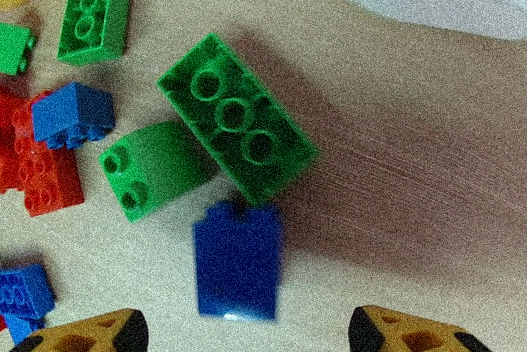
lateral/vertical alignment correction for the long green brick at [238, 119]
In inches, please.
left by 0.2; up by 1.9
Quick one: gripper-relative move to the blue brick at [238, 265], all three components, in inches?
left by 0.2; up by 0.2; forward by 0.9
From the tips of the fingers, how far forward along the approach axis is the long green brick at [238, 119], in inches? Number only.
2.2
